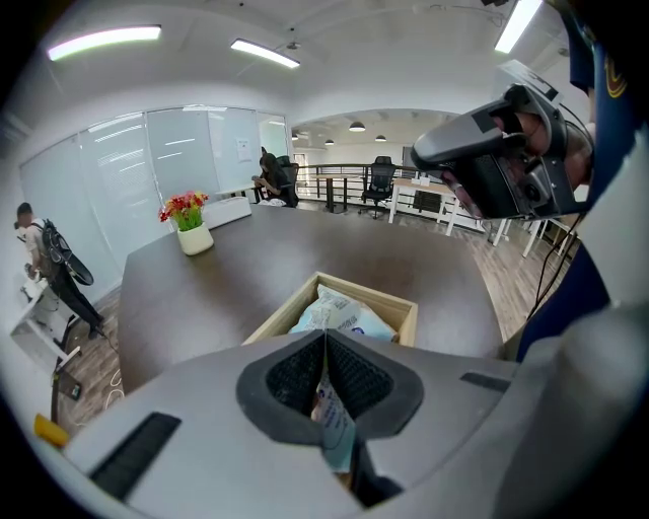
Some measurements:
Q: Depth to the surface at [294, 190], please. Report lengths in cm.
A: 208.6
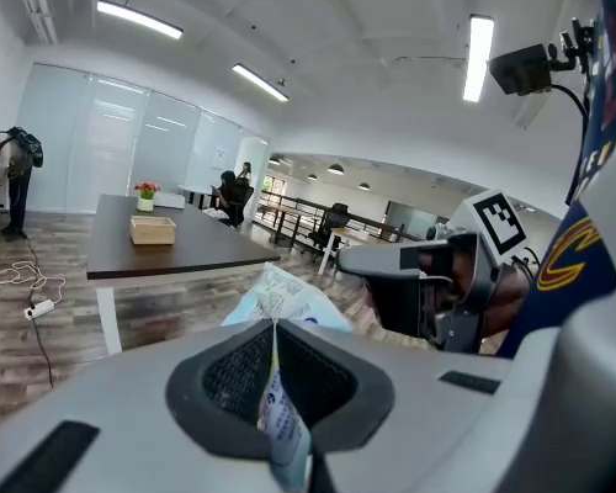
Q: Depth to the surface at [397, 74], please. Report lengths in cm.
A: 242.6
